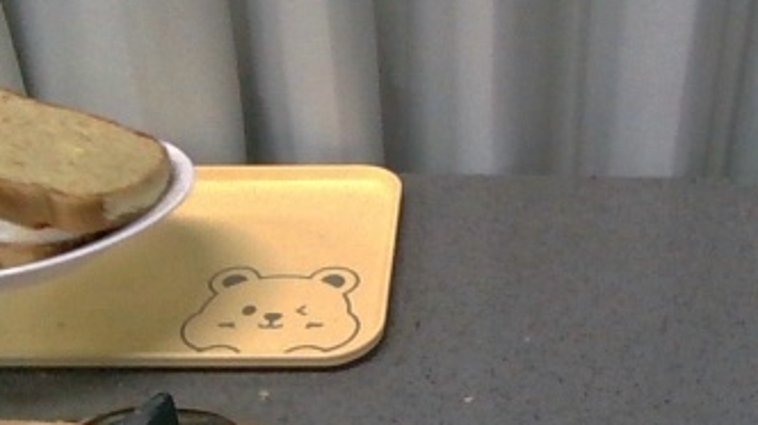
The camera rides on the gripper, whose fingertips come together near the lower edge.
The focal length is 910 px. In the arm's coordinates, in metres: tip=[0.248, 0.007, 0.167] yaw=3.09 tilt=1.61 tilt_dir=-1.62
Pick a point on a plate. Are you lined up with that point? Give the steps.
Plate: at (26, 273)
Where the gripper would land if lowered vertically: below the image
Offset right in the image: about -0.214 m
Offset up in the image: about 0.276 m
Image right, in the arm's axes = (cos(yaw), sin(yaw)) = (cos(3.09), sin(3.09)) = (-0.999, 0.052)
Image up, in the arm's axes = (-sin(yaw), cos(yaw)) = (-0.052, -0.999)
Move = offset right * image right + offset up * image up = -0.214 * (-0.999, 0.052) + 0.276 * (-0.052, -0.999) = (0.199, -0.287) m
Goal = tip + move = (0.248, 0.007) + (0.199, -0.287) = (0.447, -0.280) m
Distance to move = sqrt(0.199^2 + (-0.287)^2) = 0.349 m
Lined up (within 0.02 m)? 0.349 >= 0.02, so no
